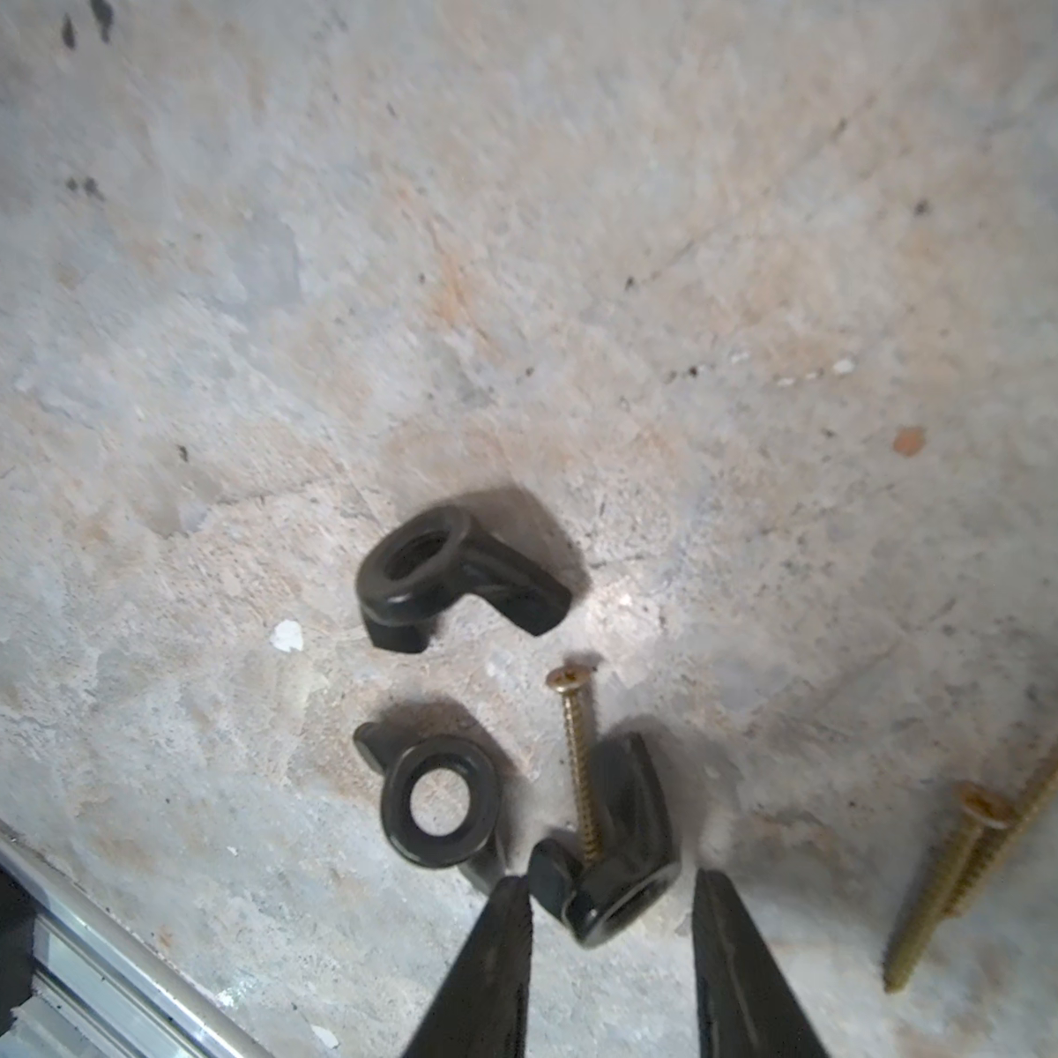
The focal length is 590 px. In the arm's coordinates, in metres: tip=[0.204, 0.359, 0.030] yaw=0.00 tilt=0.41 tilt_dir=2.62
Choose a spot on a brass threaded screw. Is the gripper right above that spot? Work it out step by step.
Brass threaded screw: pixel (985, 809)
Going straight down, the gripper lands at: (608, 902)
Error right in the image ≈ 0.052 m
Error up in the image ≈ 0.023 m
Image right, in the arm's axes = (cos(yaw), sin(yaw)) = (cos(0.00), sin(0.00)) = (1.000, 0.000)
Image up, in the arm's axes = (-sin(yaw), cos(yaw)) = (0.000, 1.000)
Move = error right × image right + error up × image up = 0.052 × (1.000, 0.000) + 0.023 × (0.000, 1.000) = (0.052, 0.023) m
New position = tip + move = (0.204, 0.359) + (0.052, 0.023) = (0.256, 0.382) m
Distance to move = √(0.052² + 0.023²) = 0.057 m
Lined up (within 0.02 m)? 0.057 ≥ 0.02, so no
